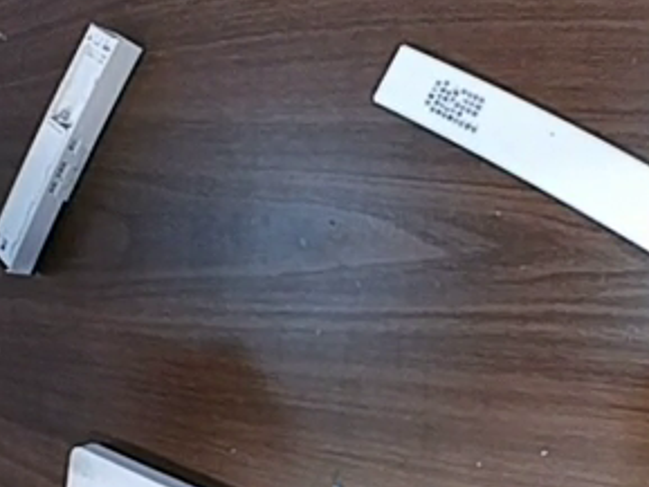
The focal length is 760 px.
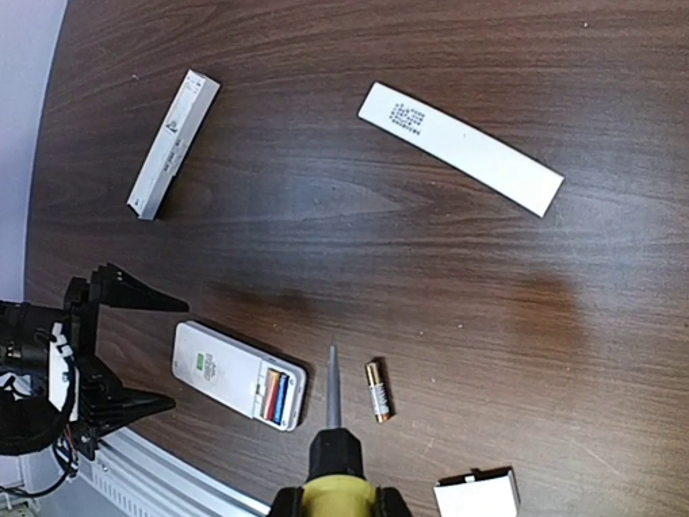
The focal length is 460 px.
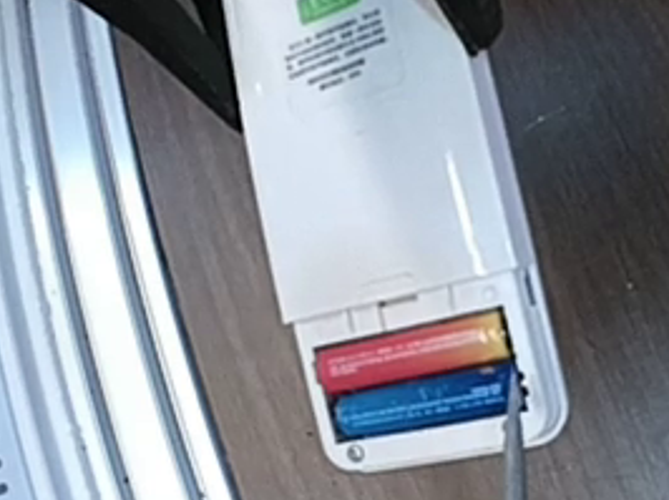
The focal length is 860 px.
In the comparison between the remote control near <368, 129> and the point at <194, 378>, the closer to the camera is the remote control near <368, 129>.
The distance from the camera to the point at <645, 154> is 12 inches.
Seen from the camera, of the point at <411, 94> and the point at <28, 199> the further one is the point at <28, 199>.
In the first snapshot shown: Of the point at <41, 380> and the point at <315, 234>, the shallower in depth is the point at <315, 234>.
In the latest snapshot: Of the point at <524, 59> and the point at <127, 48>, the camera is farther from the point at <127, 48>.
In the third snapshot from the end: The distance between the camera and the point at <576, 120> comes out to 11 inches.
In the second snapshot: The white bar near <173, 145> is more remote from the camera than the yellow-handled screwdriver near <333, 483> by 12 inches.
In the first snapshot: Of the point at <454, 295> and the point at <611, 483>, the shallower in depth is the point at <611, 483>.
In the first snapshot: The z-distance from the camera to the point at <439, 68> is 13 inches.
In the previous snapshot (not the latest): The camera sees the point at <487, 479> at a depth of 11 inches.
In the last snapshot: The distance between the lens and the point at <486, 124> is 6 inches.
